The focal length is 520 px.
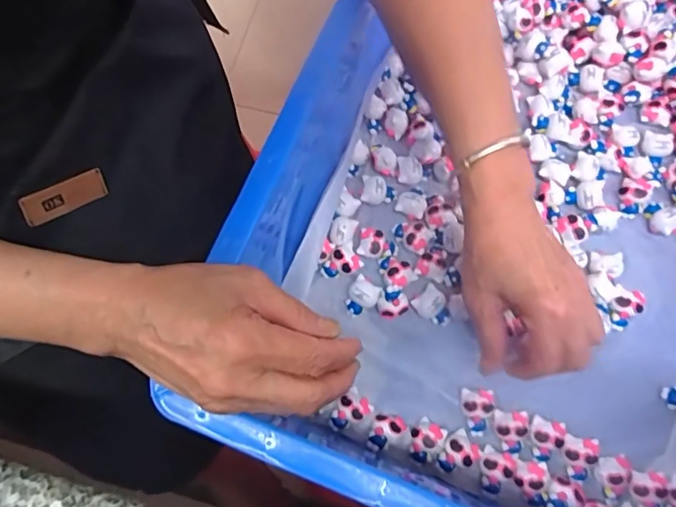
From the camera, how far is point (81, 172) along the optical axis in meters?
0.374

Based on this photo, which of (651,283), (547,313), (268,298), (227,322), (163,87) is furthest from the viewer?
(651,283)

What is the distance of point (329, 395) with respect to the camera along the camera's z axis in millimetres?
271

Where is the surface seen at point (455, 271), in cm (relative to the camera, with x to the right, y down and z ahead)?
(10.0, 1.5, 44.1)

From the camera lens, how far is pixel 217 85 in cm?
45.3

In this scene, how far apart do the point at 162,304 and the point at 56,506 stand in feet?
0.335

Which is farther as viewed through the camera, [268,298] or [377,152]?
[377,152]

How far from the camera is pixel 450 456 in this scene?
396 millimetres

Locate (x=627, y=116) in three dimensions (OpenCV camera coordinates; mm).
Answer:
(278, -132, 499)

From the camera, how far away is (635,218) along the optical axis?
18.13 inches

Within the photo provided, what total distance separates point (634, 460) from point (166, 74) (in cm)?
47.0

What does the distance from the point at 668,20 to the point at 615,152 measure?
164 mm

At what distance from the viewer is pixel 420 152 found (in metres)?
0.463

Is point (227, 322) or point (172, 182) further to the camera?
point (172, 182)

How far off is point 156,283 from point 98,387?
117 millimetres

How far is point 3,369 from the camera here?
13.30 inches

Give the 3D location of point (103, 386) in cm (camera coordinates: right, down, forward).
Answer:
(-15.3, 8.7, 34.0)

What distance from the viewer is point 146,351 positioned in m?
0.269

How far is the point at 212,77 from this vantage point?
17.65 inches

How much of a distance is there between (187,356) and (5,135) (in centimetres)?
25.3

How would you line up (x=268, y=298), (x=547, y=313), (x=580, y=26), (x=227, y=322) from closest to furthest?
1. (x=227, y=322)
2. (x=268, y=298)
3. (x=547, y=313)
4. (x=580, y=26)

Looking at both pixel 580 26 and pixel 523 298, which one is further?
pixel 580 26

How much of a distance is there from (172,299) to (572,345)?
248 mm
